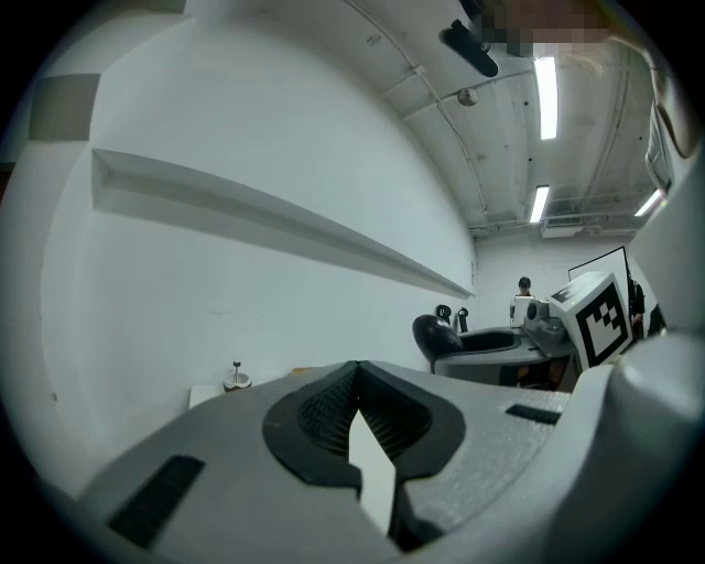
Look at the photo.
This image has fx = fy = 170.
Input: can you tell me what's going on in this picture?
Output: it's a fisheye view from a gripper with dark ridged jaws, looking across a white room with a long wall ledge, ceiling lights and a few people in the background.
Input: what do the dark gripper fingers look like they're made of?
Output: they look like black rubber or a soft plastic.
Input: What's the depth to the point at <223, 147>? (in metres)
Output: 0.40 m
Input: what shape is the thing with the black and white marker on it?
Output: a cube, like a box
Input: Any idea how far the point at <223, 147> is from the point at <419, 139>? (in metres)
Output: 2.27 m
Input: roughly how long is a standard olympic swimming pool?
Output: an olympic swimming pool is 50 meters long.
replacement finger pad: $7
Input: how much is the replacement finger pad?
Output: 7 dollars
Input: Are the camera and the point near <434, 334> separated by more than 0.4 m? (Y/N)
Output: N
